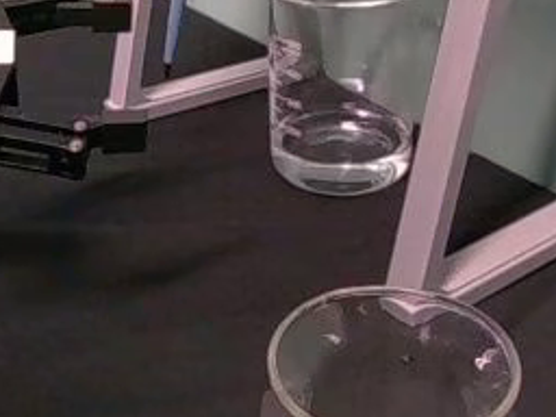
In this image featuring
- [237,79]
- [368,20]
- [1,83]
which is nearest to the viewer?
[1,83]

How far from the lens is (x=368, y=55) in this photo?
1.491ft

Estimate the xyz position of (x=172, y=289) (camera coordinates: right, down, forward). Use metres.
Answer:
(-0.049, 0.038, 0.417)

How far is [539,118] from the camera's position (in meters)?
0.484

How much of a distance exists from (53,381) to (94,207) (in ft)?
0.455

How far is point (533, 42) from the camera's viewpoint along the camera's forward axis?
46.7 centimetres

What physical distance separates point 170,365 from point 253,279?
0.230 ft

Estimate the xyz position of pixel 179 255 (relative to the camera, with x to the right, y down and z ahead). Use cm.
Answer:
(-4.9, 2.3, 44.3)

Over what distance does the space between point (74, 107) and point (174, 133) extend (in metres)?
0.090

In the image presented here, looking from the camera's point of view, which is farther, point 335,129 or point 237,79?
point 237,79

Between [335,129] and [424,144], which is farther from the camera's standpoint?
[335,129]

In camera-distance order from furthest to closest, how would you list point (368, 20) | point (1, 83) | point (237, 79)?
point (237, 79), point (368, 20), point (1, 83)

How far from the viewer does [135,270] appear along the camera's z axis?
1.418 feet

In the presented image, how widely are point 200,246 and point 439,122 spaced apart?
0.507ft

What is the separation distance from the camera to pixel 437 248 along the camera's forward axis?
0.371 meters

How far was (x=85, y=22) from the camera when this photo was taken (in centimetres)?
39.1

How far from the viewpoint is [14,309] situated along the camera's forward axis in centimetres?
40.7

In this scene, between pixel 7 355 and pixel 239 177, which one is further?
pixel 239 177

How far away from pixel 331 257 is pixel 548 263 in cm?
11.0

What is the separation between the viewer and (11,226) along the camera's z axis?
0.468 m

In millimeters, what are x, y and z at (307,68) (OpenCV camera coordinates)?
(16, -76, 461)

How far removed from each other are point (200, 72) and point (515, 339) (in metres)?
0.361

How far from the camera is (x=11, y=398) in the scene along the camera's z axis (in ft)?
1.172
